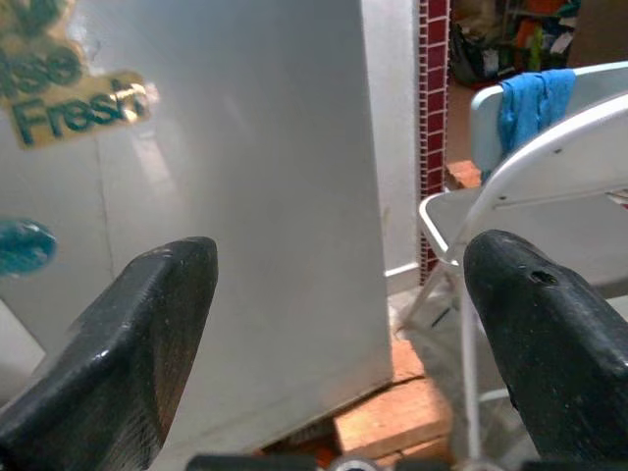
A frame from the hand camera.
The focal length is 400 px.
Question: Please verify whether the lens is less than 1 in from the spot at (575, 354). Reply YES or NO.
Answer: NO

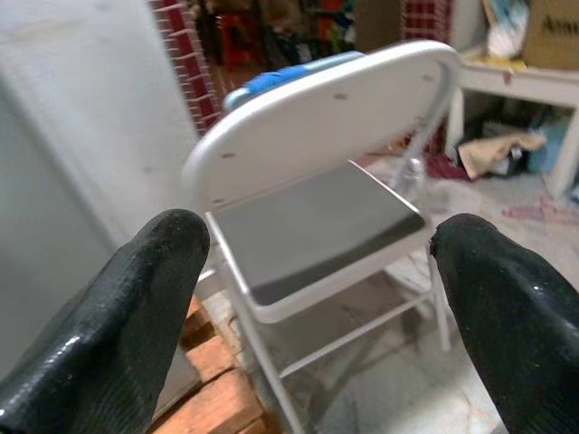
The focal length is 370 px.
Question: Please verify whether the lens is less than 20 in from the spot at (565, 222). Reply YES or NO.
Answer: NO

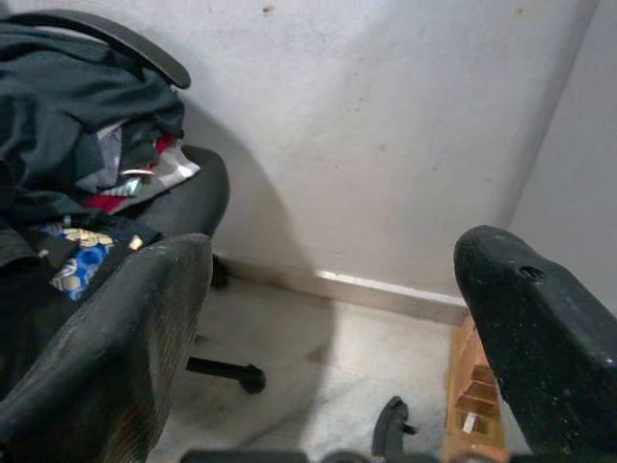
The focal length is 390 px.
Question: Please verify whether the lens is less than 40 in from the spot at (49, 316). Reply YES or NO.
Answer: YES

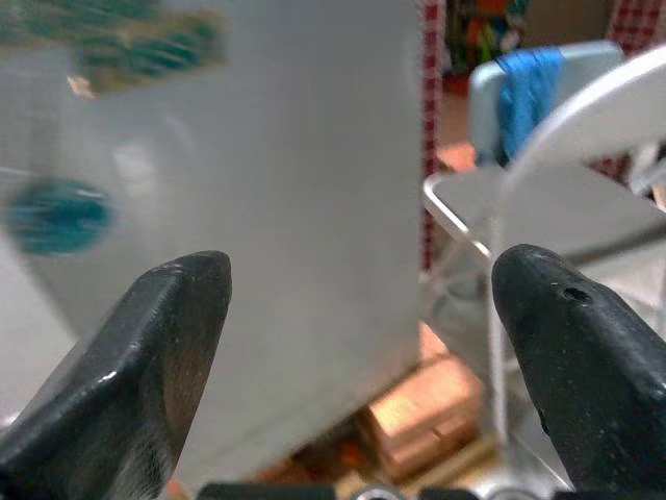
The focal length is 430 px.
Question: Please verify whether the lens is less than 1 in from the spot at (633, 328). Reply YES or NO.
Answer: NO

